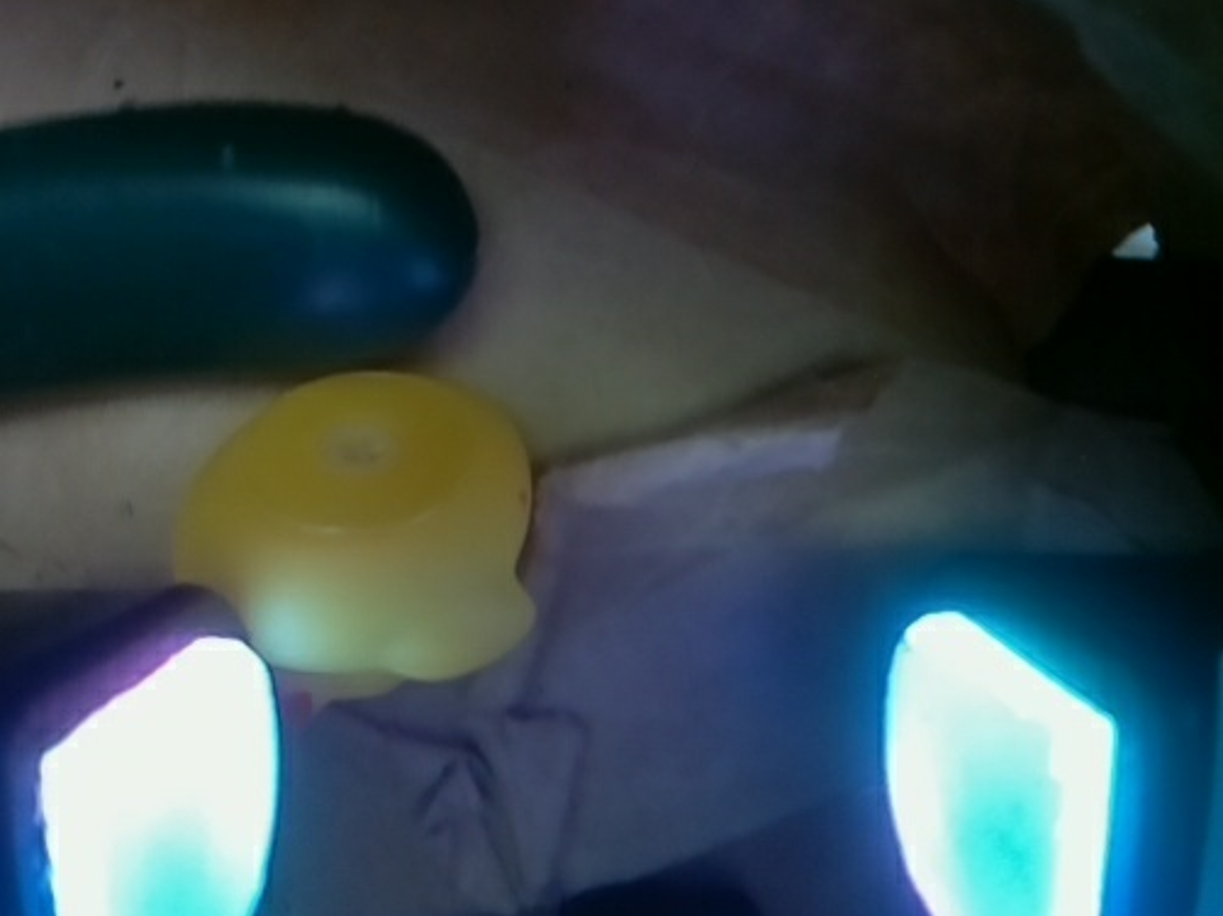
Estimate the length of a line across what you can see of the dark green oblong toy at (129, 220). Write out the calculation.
True size ≈ 2.4 cm
Edge pixels: (117, 114), (147, 378)
Apparent size = sqrt((147 - 117)^2 + (378 - 114)^2) = 266 px
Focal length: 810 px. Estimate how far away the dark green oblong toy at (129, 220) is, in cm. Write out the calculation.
Distance = focal length * true size / apparent size = 810 * 2.4 / 266 = 7.3 cm
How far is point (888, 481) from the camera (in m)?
0.091
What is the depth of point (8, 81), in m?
0.082
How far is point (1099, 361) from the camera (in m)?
0.087
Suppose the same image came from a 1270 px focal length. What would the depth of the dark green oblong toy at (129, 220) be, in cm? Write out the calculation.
Distance = focal length * true size / apparent size = 1270 * 2.4 / 266 = 11.5 cm
